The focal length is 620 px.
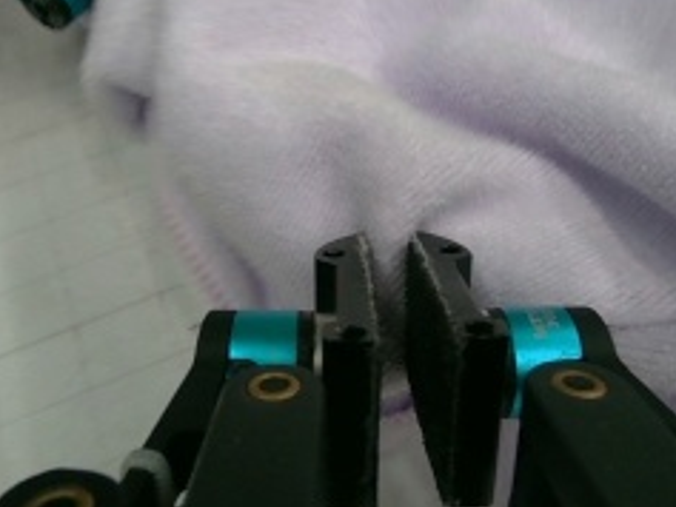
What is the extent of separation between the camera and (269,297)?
149mm

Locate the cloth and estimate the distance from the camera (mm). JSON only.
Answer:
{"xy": [577, 109], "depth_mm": 117}

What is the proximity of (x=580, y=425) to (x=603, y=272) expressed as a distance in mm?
62

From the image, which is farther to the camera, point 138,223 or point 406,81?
point 138,223

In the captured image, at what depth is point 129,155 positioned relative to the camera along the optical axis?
197 mm

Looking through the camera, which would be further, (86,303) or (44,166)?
(44,166)

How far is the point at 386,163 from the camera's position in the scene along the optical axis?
0.393 ft

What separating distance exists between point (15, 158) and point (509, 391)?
0.180 m

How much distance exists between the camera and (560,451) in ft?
0.205

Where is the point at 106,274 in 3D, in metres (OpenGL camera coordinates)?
(-0.065, -0.006, -0.172)

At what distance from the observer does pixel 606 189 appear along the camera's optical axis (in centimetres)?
12.2

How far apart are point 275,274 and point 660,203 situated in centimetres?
7.7

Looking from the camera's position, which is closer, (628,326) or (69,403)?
(628,326)

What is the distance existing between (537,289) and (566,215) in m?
0.017

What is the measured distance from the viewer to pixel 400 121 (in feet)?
0.405

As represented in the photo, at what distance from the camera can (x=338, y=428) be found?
0.081 meters

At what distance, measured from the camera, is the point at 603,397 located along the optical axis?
0.224 ft

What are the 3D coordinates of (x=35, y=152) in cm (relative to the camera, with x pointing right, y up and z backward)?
(-9.9, 3.3, -19.9)
